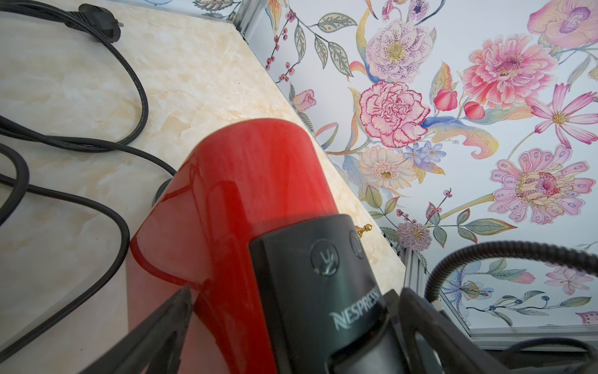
The plug sits 37.6 centimeters from the gripper's fingertips.
